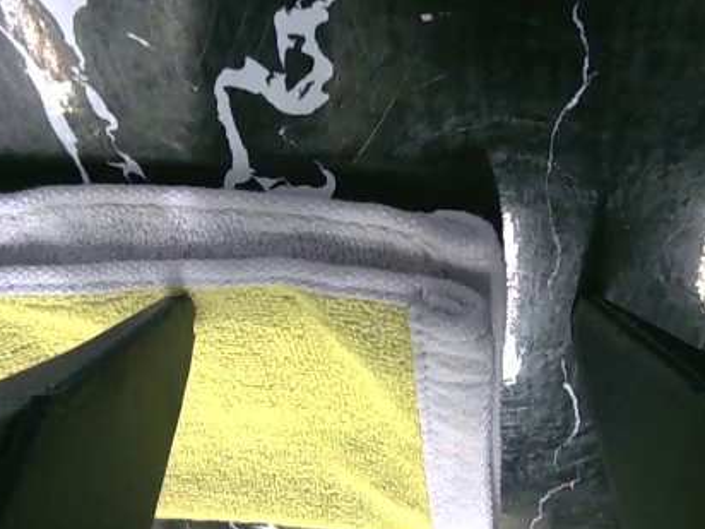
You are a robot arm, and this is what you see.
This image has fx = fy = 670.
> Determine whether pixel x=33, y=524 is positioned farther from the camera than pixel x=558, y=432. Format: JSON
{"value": false}
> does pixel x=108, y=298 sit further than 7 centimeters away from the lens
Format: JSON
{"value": true}
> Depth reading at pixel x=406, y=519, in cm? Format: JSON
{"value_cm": 19}
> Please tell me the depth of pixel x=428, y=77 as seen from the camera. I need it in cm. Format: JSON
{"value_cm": 11}
